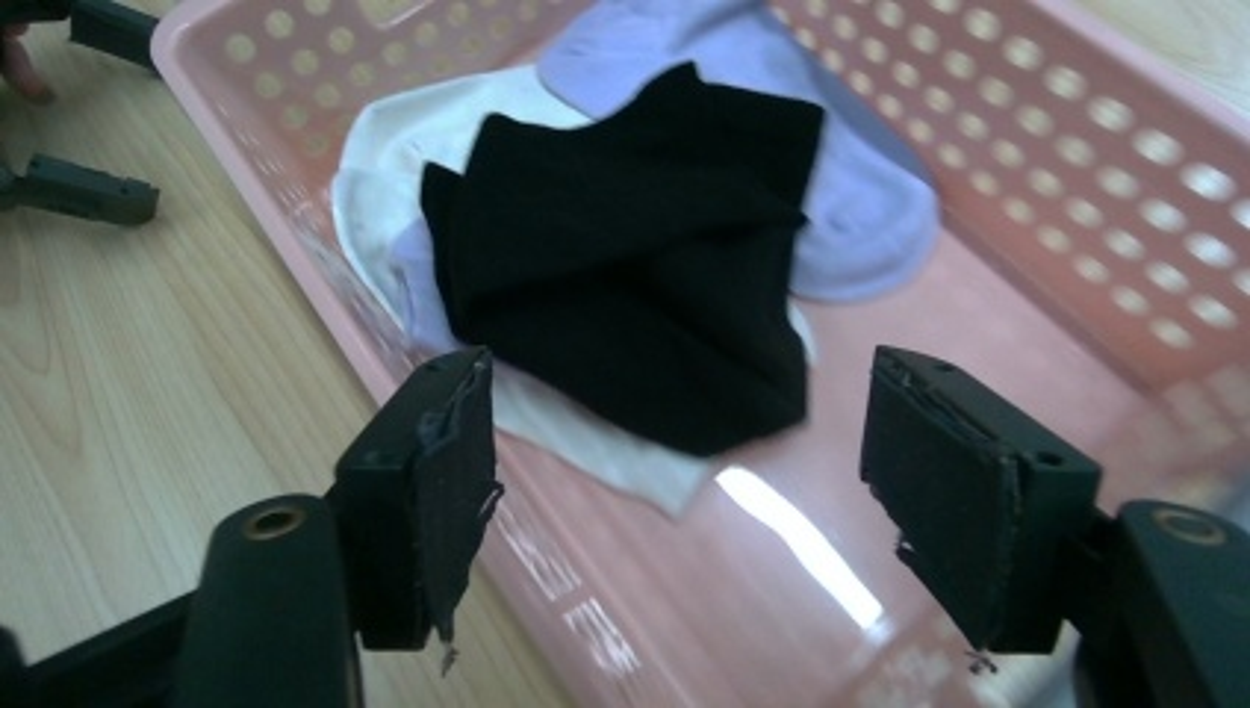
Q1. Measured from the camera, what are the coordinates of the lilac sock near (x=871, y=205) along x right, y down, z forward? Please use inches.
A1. (3.7, -2.2, 9.5)

